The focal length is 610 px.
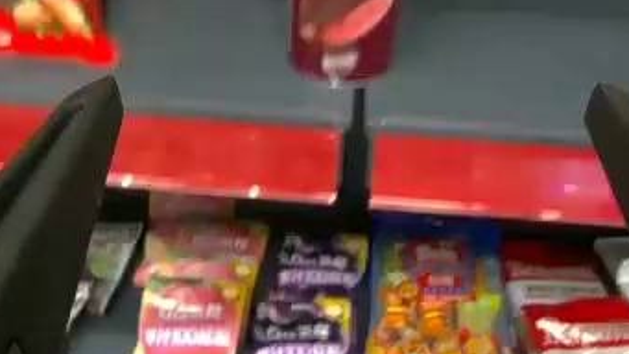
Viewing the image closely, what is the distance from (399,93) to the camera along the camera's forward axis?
0.348 meters

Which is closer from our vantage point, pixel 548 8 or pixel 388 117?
pixel 388 117

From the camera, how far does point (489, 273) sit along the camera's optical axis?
0.726 metres

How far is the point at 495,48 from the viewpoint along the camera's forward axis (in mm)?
391

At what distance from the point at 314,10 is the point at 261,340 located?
0.443 meters

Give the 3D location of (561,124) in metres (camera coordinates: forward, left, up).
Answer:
(0.333, -0.137, 0.029)

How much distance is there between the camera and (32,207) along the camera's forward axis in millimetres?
88

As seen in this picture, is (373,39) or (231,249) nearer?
(373,39)

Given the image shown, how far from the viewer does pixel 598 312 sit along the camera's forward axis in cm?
68.1

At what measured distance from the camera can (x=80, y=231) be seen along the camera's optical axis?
0.104m

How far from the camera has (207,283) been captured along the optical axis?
692mm

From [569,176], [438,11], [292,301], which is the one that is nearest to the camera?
[569,176]

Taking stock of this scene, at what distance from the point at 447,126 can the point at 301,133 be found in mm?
79

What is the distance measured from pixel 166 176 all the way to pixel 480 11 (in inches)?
9.85

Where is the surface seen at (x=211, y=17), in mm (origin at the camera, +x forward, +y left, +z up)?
(406, 70, 109)

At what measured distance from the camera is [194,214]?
78.6 cm

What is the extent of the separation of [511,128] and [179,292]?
462 mm

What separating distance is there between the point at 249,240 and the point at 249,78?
1.408 ft

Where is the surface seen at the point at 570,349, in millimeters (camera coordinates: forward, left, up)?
(656, -271, -181)

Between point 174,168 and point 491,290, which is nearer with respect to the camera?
point 174,168

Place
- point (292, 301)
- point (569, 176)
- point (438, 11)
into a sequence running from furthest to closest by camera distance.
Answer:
point (292, 301) > point (438, 11) > point (569, 176)

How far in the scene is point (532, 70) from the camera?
1.226 feet

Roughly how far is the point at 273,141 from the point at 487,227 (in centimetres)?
51.8
